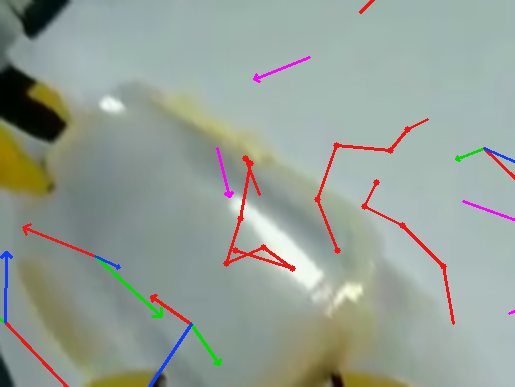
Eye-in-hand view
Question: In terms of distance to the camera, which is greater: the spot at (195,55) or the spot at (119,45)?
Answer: the spot at (119,45)

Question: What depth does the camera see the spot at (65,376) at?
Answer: ~0.236 meters

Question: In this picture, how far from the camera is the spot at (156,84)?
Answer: ~0.319 meters

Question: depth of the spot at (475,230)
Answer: ~0.176 meters

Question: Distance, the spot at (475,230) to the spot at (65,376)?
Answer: ~0.260 meters

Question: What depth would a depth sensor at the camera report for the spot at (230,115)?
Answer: ~0.269 meters

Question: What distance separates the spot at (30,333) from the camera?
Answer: ~0.265 meters

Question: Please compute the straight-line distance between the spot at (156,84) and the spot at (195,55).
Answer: ~0.039 meters

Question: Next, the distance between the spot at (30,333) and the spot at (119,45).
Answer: ~0.278 meters

